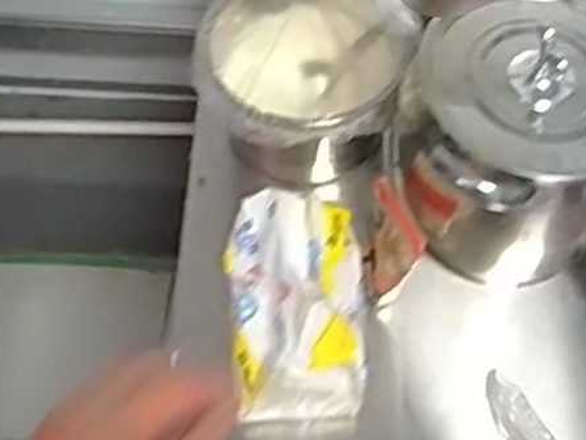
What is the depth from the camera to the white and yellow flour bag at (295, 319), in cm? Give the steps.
Edges: (285, 189), (307, 421)
Actual size across the line of sight ≈ 16.7 cm
Size in the image = √((307 - 285)² + (421 - 189)²) = 233 px
Focal length ≈ 870 px
Depth = focal length × actual size / size in the image = 870 × 16.7 / 233 = 62.4 cm
